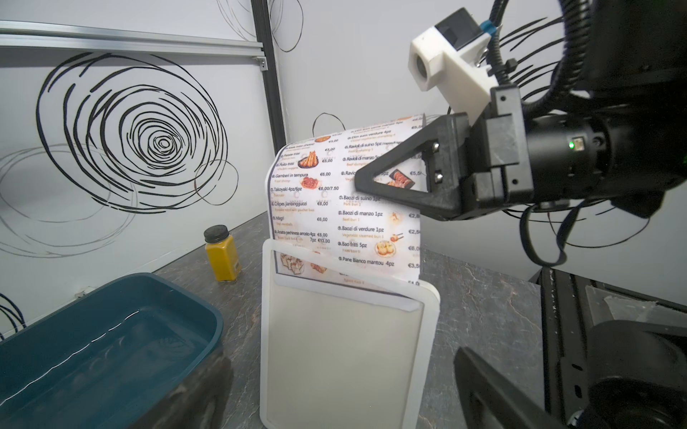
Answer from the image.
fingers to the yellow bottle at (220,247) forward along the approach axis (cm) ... 32
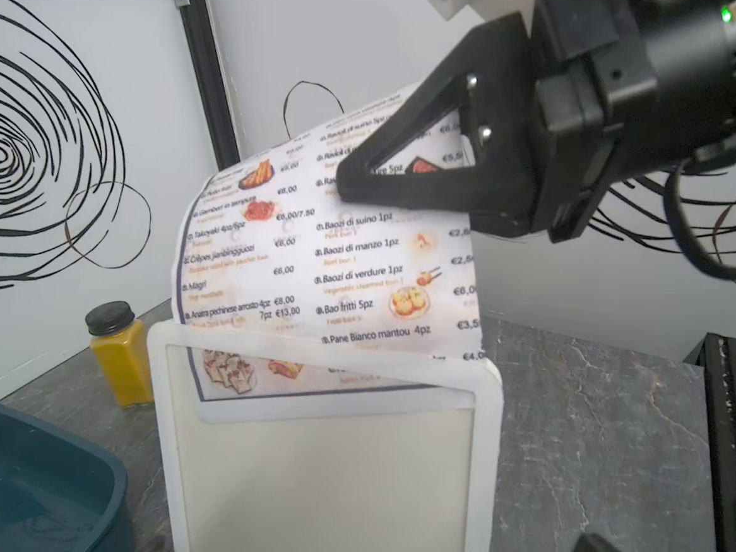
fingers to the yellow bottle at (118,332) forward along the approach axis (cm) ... 31
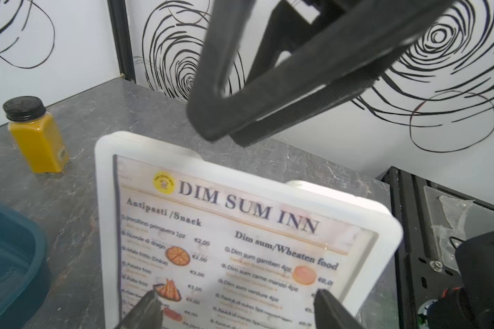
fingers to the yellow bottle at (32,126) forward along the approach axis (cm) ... 24
